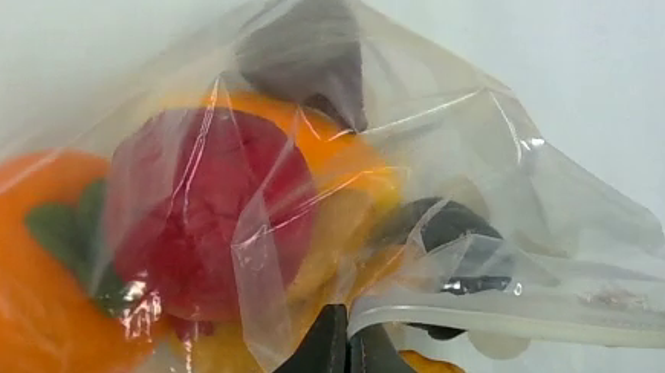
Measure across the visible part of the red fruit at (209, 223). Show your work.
Actual span ≈ 7.5 cm
Endpoints: (209, 109), (209, 320)
Apparent span = 320 − 109 = 211 px
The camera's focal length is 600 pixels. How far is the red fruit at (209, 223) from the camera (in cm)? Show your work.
Depth = focal length × actual span ÷ apparent span = 600 × 7.5 ÷ 211 = 21.3 cm
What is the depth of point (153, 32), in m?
0.271
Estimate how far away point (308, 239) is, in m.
0.206
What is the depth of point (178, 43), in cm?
27.5
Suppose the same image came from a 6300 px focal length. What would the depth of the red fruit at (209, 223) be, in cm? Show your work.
Depth = focal length × actual span ÷ apparent span = 6300 × 7.5 ÷ 211 = 223.9 cm
